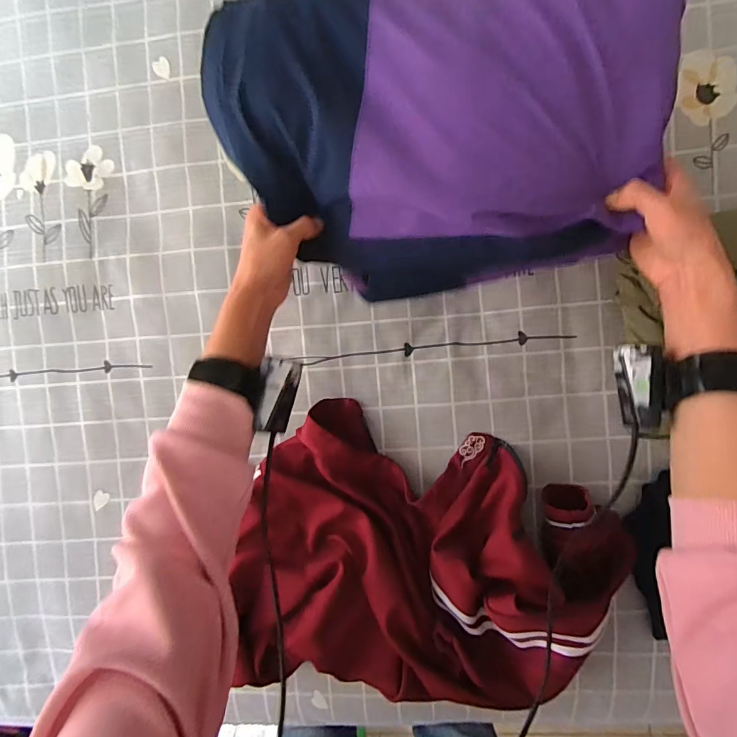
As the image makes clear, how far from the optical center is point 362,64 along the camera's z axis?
1.197ft

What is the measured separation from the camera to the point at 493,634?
55.5 cm

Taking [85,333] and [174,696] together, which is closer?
[174,696]

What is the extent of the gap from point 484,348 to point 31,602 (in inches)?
29.75

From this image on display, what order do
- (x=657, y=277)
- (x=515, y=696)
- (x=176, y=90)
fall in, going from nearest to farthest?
(x=657, y=277)
(x=515, y=696)
(x=176, y=90)

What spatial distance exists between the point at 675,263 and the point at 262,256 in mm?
363

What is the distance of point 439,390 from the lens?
22.84 inches

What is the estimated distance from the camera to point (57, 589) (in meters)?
0.646

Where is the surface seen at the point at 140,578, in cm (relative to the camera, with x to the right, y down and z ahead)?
(-15.2, 14.1, 29.3)

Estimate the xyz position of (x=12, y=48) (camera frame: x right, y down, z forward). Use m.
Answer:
(-0.510, -0.459, 0.626)

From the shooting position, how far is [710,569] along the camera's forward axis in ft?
0.998

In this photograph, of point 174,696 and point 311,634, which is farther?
point 311,634

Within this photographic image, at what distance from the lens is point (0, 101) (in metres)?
0.631

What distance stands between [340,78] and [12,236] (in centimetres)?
56.0

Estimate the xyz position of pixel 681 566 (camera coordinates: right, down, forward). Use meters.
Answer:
(0.226, 0.143, 0.315)

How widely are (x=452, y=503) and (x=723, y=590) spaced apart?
0.999 ft

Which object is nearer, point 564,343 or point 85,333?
point 564,343

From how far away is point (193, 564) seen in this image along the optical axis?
1.037 ft

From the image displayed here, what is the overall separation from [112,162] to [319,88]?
410mm

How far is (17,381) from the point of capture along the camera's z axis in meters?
0.637

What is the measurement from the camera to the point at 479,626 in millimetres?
557

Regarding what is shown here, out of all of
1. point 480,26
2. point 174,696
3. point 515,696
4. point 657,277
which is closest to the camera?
point 174,696

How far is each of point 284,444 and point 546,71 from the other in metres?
0.482
